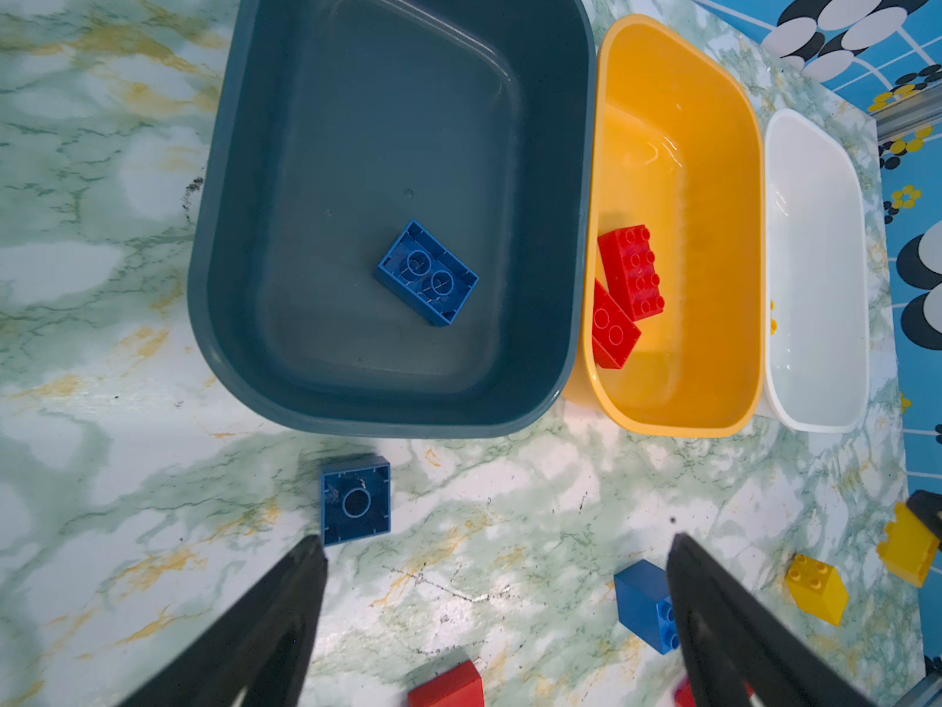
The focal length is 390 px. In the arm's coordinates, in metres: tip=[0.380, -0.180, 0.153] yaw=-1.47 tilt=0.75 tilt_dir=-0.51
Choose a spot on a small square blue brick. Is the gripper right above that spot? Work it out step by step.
Small square blue brick: pixel (358, 479)
Spot straight below the gripper: (375, 465)
Gap right in the picture ≈ -0.008 m
Gap up in the picture ≈ -0.006 m
Picture right, in the arm's axes = (cos(yaw), sin(yaw)) = (cos(-1.47), sin(-1.47)) = (0.101, -0.995)
Picture up, in the arm's axes = (-sin(yaw), cos(yaw)) = (0.995, 0.101)
Move = gap right × picture right + gap up × picture up = -0.008 × (0.101, -0.995) + (-0.006) × (0.995, 0.101) = (-0.007, 0.007) m
New position = tip + move = (0.380, -0.180) + (-0.007, 0.007) = (0.373, -0.173) m
Distance to move = √((-0.007)² + 0.007²) = 0.010 m
Lined up (within 0.02 m)? 0.010 < 0.02, so yes
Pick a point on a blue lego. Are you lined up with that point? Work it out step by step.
Blue lego: pixel (420, 271)
Spot straight below the gripper: (375, 465)
Gap right in the picture ≈ 0.022 m
Gap up in the picture ≈ 0.096 m
Picture right, in the arm's axes = (cos(yaw), sin(yaw)) = (cos(-1.47), sin(-1.47)) = (0.101, -0.995)
Picture up, in the arm's axes = (-sin(yaw), cos(yaw)) = (0.995, 0.101)
Move = gap right × picture right + gap up × picture up = 0.022 × (0.101, -0.995) + 0.096 × (0.995, 0.101) = (0.098, -0.012) m
New position = tip + move = (0.380, -0.180) + (0.098, -0.012) = (0.478, -0.192) m
Distance to move = √(0.098² + (-0.012)²) = 0.099 m
Lined up (within 0.02 m)? 0.099 ≥ 0.02, so no
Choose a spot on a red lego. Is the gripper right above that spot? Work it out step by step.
Red lego: pixel (624, 246)
Spot straight below the gripper: (375, 465)
Gap right in the picture ≈ 0.167 m
Gap up in the picture ≈ 0.127 m
Picture right, in the arm's axes = (cos(yaw), sin(yaw)) = (cos(-1.47), sin(-1.47)) = (0.101, -0.995)
Picture up, in the arm's axes = (-sin(yaw), cos(yaw)) = (0.995, 0.101)
Move = gap right × picture right + gap up × picture up = 0.167 × (0.101, -0.995) + 0.127 × (0.995, 0.101) = (0.143, -0.153) m
New position = tip + move = (0.380, -0.180) + (0.143, -0.153) = (0.523, -0.333) m
Distance to move = √(0.143² + (-0.153)²) = 0.209 m
Lined up (within 0.02 m)? 0.209 ≥ 0.02, so no
